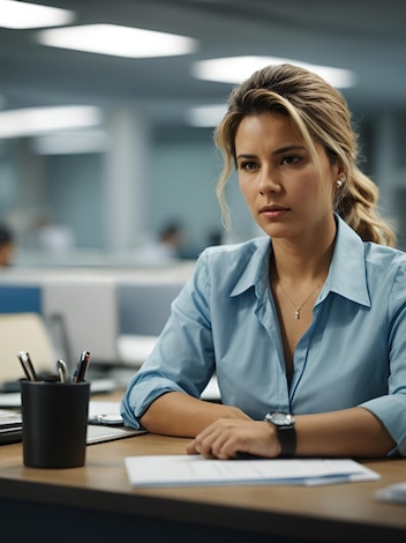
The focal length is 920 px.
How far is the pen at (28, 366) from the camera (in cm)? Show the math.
Edge pixels: (21, 351), (33, 381)
Real span across the line of sight ≈ 4.8 cm
Apparent span = √((33 − 21)² + (381 − 351)²) = 32 px
Distance = focal length × real span / apparent span = 920 × 4.8 / 32 = 138.0 cm
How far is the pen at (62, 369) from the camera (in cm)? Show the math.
Edge pixels: (59, 359), (64, 383)
Real span across the line of sight ≈ 3.5 cm
Apparent span = √((64 − 59)² + (383 − 359)²) = 25 px
Distance = focal length × real span / apparent span = 920 × 3.5 / 25 = 128.8 cm
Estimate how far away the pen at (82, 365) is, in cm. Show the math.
Edge pixels: (85, 350), (77, 383)
Real span across the line of sight ≈ 4.8 cm
Apparent span = √((85 − 77)² + (383 − 350)²) = 34 px
Distance = focal length × real span / apparent span = 920 × 4.8 / 34 = 129.9 cm
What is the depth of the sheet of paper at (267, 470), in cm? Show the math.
Edge pixels: (125, 470), (375, 472)
Real span across the line of sight ≈ 33.6 cm
Apparent span = √((375 − 125)² + (472 − 470)²) = 250 px
Distance = focal length × real span / apparent span = 920 × 33.6 / 250 = 123.6 cm
